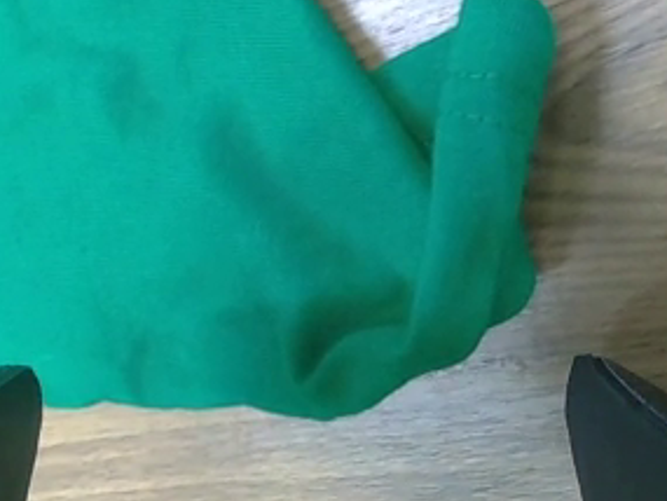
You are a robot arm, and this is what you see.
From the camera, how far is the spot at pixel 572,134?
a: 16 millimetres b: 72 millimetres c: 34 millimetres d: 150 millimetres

d

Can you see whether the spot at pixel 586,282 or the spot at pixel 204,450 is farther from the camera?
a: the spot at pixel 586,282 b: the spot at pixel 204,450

b

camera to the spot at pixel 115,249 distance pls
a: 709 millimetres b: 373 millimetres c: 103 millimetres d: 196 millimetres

d

